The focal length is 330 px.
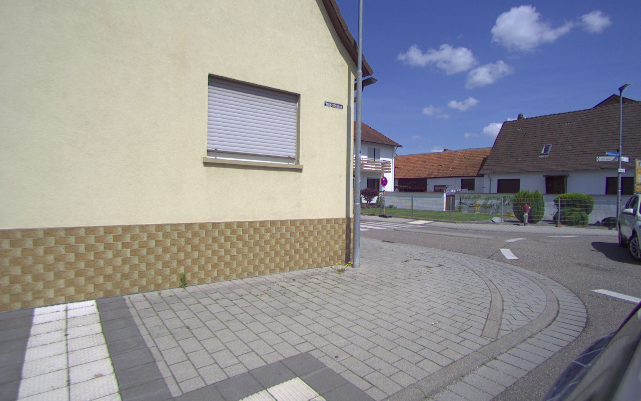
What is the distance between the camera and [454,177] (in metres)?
33.9

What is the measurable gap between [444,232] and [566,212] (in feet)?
30.7

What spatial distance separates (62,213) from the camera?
4156 millimetres

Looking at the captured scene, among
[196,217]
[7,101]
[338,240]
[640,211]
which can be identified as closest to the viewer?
[7,101]

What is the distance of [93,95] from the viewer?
14.1 ft

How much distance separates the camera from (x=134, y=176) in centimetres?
462

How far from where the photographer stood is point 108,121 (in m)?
4.42

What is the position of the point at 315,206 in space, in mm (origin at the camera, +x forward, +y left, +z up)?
(6398, 3, -182)

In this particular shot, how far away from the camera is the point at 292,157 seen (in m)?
6.19

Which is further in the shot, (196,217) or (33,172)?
(196,217)

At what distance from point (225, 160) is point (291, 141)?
1.40 metres

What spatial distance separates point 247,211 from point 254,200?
0.71 ft

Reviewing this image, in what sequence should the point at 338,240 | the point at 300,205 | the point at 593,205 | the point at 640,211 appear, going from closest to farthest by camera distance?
1. the point at 300,205
2. the point at 338,240
3. the point at 640,211
4. the point at 593,205

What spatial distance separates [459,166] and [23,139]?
35.3 m

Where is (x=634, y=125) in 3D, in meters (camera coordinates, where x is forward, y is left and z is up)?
(22.44, -21.58, 4.60)

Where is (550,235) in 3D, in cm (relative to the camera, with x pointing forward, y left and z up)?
(1223, -865, -139)

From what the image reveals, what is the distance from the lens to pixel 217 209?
530 cm

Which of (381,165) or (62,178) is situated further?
(381,165)

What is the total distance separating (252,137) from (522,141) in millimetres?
29251

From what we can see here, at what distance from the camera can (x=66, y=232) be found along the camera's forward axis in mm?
4144

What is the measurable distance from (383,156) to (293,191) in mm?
27757

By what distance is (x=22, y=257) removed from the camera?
391 cm

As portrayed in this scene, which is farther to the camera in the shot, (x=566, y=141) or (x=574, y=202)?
(x=566, y=141)
